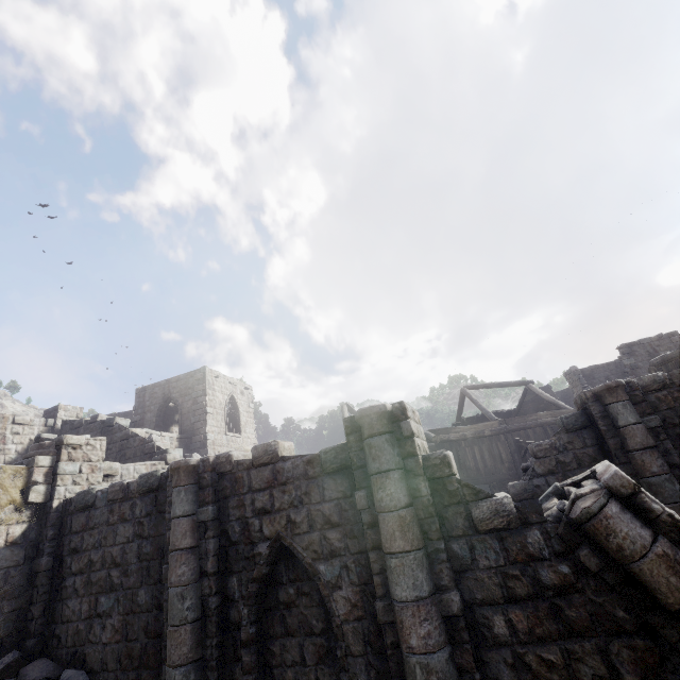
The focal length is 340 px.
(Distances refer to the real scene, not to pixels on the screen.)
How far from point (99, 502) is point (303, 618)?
6244 millimetres

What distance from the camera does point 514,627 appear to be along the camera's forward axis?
501cm

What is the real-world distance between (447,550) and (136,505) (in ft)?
24.3

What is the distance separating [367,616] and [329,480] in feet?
7.35

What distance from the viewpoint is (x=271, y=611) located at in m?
6.65

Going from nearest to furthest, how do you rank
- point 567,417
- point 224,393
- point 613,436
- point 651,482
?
1. point 651,482
2. point 613,436
3. point 567,417
4. point 224,393

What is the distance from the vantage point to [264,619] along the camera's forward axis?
21.8ft

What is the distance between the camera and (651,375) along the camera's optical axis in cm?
936

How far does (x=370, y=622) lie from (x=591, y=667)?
3.11 m

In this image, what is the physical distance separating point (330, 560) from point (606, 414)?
828 centimetres

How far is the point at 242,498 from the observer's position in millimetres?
7375

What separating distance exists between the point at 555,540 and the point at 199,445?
20.6 meters

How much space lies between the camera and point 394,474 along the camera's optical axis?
591cm

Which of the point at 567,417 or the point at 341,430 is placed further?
the point at 341,430

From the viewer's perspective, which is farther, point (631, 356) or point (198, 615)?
point (631, 356)

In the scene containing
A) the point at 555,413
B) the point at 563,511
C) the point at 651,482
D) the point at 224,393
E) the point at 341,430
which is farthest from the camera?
the point at 341,430

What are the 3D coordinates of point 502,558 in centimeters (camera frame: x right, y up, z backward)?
(254, -342, -533)

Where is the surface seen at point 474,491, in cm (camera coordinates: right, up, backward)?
(228, -257, -577)

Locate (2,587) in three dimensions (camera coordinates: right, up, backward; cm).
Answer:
(-802, -587, -808)

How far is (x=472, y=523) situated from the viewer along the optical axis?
5633mm

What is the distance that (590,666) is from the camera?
15.1 feet

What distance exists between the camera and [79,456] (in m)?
10.2

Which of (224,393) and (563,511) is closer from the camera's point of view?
(563,511)
